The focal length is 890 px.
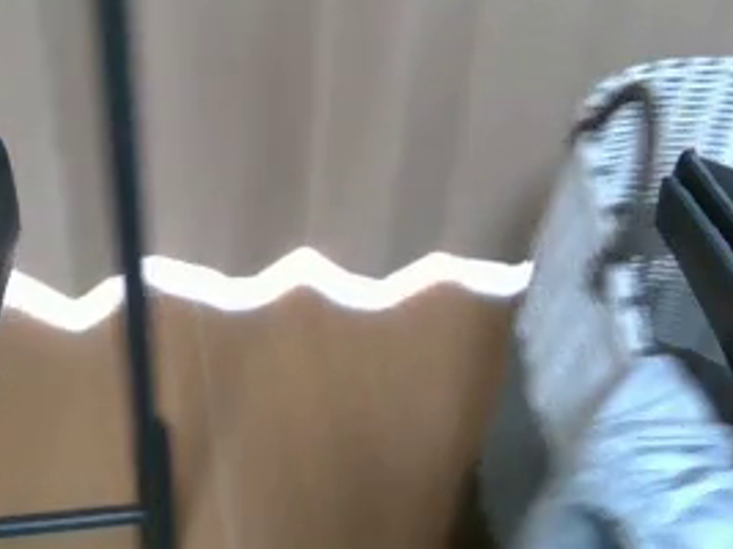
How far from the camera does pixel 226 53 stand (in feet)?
2.826

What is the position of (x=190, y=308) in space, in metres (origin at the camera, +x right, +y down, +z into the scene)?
(-0.190, 0.037, 0.955)

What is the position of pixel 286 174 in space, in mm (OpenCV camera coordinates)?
(-90, -113, 997)

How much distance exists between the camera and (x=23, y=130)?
847mm

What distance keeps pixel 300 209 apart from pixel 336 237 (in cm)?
5.2

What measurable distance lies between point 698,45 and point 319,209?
445mm

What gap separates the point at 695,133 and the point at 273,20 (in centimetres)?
40.1

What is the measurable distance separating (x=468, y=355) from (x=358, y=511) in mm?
245

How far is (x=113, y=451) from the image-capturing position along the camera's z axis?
82.4cm

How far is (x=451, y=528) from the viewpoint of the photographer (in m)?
0.843

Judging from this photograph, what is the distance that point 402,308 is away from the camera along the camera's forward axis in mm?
1025

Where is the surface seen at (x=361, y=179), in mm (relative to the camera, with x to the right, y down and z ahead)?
(-7, -109, 1025)

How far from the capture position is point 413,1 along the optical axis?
888 mm

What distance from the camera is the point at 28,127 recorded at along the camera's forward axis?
846 mm

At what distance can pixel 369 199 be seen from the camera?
103.0cm

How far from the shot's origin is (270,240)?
39.41 inches

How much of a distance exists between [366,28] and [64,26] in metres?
0.298

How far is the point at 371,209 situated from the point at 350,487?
329 millimetres
